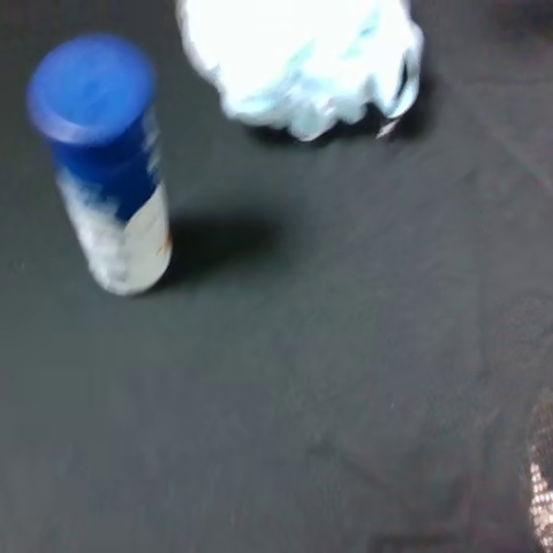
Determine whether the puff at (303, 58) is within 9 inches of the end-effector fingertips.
no
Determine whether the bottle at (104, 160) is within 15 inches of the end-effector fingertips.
yes
